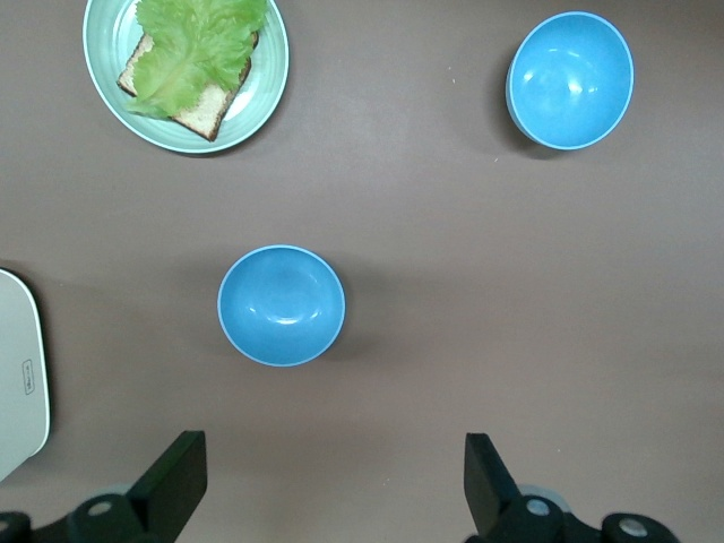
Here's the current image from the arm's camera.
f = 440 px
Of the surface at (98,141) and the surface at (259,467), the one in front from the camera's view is the surface at (98,141).
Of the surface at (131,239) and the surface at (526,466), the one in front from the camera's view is the surface at (131,239).
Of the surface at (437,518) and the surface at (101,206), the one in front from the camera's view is the surface at (101,206).
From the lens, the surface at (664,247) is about 552 millimetres away.
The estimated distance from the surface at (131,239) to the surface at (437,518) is 535 millimetres.
